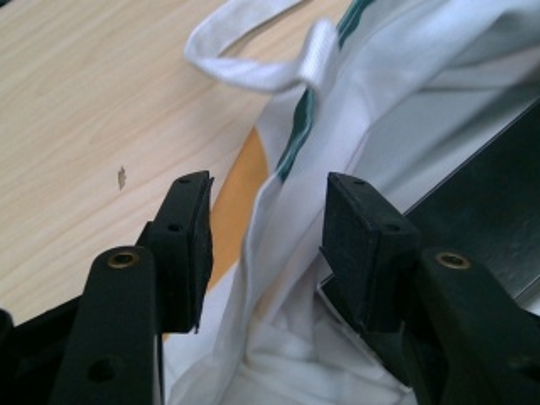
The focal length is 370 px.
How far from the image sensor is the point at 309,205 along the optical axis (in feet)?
0.608

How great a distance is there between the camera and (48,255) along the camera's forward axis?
9.07 inches

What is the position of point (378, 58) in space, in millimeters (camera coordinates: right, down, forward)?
(51, -68, 176)

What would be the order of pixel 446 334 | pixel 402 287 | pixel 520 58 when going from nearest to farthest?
pixel 446 334
pixel 402 287
pixel 520 58

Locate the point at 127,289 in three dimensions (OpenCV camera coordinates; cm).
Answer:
(-2.6, 1.6, 6.4)

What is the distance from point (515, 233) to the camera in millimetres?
146

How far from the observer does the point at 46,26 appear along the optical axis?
0.965 ft

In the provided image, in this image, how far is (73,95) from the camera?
0.880 ft

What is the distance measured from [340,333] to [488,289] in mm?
131

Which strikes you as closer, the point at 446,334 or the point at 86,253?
the point at 446,334

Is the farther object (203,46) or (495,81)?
(203,46)

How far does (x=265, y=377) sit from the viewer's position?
0.620ft

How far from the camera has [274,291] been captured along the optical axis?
192 mm

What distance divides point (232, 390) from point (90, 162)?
17.5cm

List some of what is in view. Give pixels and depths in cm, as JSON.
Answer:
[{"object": "black box", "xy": [510, 220], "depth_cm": 14.8}, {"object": "bag", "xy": [394, 93], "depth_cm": 18.2}]

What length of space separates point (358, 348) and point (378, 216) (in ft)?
0.406

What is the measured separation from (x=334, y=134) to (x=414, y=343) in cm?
12.6

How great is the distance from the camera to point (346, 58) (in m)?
0.178
